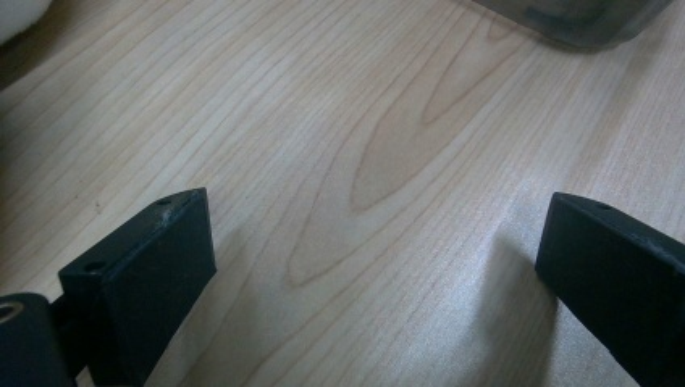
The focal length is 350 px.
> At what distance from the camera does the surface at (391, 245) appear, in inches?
3.9
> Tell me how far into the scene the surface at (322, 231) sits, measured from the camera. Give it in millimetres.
101
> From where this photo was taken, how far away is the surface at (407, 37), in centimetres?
13.5
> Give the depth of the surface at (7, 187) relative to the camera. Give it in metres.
0.107
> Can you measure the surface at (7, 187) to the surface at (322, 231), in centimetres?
9.8
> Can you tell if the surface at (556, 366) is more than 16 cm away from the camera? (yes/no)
no
